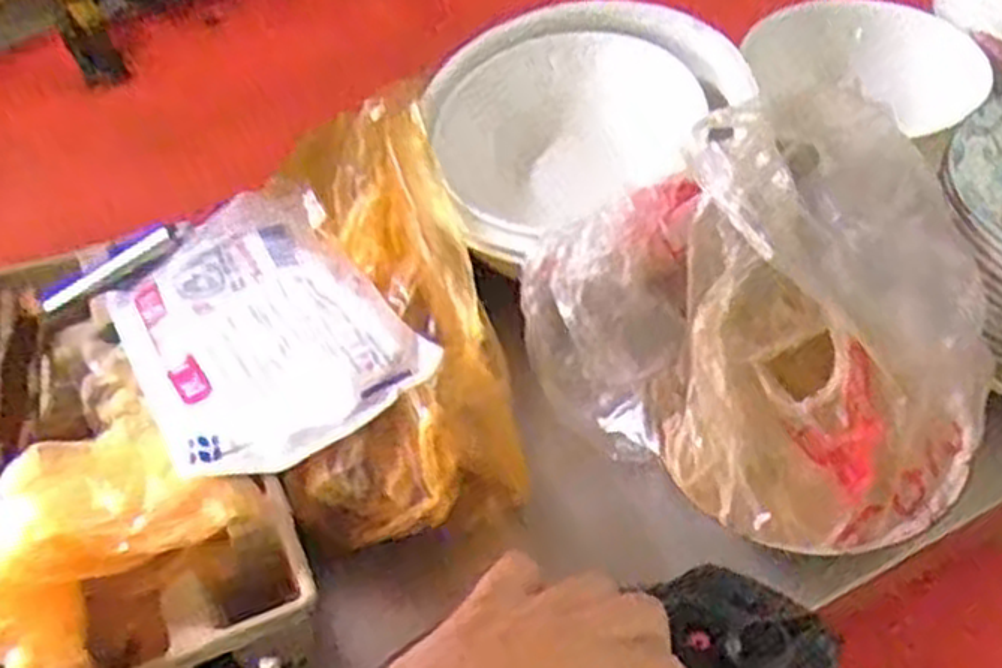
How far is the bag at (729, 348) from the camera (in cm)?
66.8
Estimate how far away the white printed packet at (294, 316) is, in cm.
66.9
